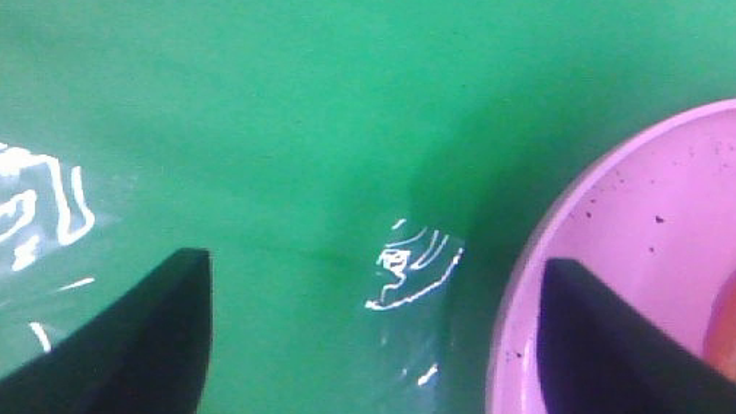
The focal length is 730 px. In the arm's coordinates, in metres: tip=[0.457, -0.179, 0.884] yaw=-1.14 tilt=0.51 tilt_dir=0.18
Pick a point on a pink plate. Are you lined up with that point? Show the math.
Pink plate: pixel (695, 193)
Where the gripper would land: (321, 257)
Error right in the picture ≈ 0.140 m
Error up in the picture ≈ 0.024 m
Picture right, in the arm's axes = (cos(yaw), sin(yaw)) = (cos(-1.14), sin(-1.14)) = (0.418, -0.909)
Picture up, in the arm's axes = (-sin(yaw), cos(yaw)) = (0.909, 0.418)
Move = error right × picture right + error up × picture up = 0.140 × (0.418, -0.909) + 0.024 × (0.909, 0.418) = (0.080, -0.117) m
New position = tip + move = (0.457, -0.179) + (0.080, -0.117) = (0.537, -0.296) m
Distance to move = √(0.080² + (-0.117)²) = 0.142 m
Lined up (within 0.02 m)? 0.142 ≥ 0.02, so no
